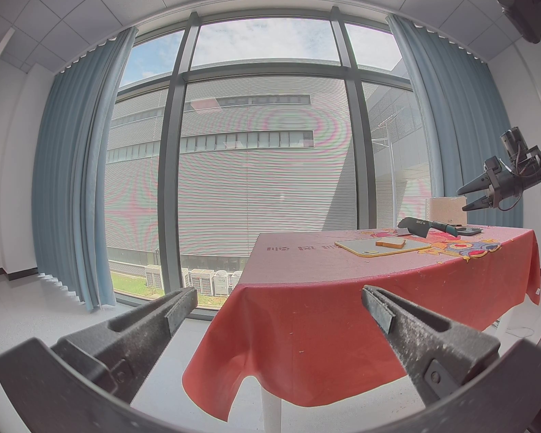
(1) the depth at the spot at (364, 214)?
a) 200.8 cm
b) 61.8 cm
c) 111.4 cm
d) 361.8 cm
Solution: c) 111.4 cm
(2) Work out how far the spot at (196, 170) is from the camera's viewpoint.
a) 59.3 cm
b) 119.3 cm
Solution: b) 119.3 cm
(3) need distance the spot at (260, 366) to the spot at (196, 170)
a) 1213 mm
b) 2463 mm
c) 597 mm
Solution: a) 1213 mm
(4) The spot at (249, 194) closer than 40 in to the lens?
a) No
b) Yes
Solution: a) No
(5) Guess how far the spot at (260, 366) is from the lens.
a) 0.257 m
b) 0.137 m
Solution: a) 0.257 m
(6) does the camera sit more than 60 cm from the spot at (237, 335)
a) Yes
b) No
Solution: b) No
